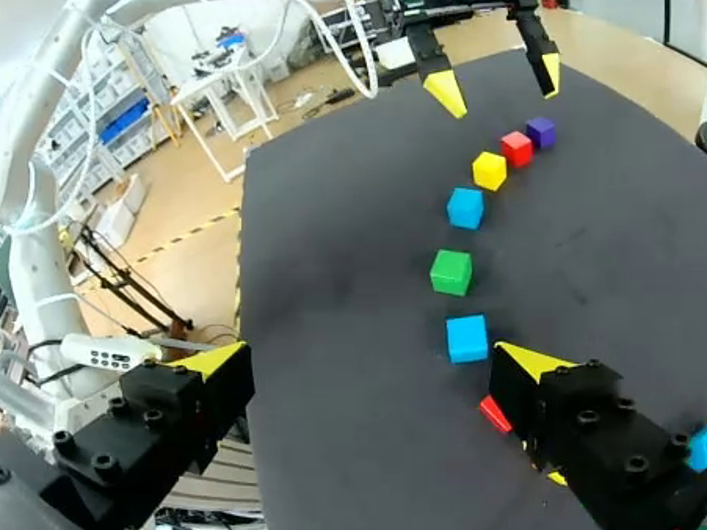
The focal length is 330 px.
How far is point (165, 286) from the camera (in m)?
1.699
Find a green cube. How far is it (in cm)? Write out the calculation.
Pixel: (452, 270)
Edges: (447, 294), (454, 250)
Size in pixels = √((454 − 447)² + (294 − 250)²) = 45 px
Real size ≈ 4.0 cm
Depth = focal length × real size ÷ size in pixels = 330 × 4.0 ÷ 45 = 29.3 cm
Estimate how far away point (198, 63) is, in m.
1.984
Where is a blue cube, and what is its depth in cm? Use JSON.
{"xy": [469, 330], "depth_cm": 24.8}
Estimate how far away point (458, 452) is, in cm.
20.9
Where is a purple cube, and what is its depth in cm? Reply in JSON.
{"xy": [541, 132], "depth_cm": 38.5}
